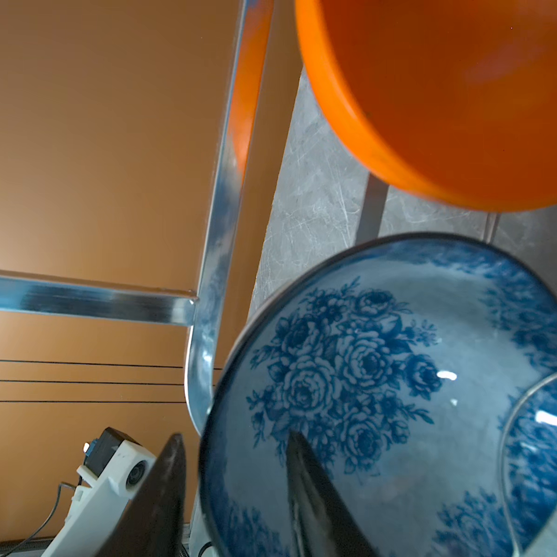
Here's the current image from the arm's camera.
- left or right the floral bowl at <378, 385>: right
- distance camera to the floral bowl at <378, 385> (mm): 134
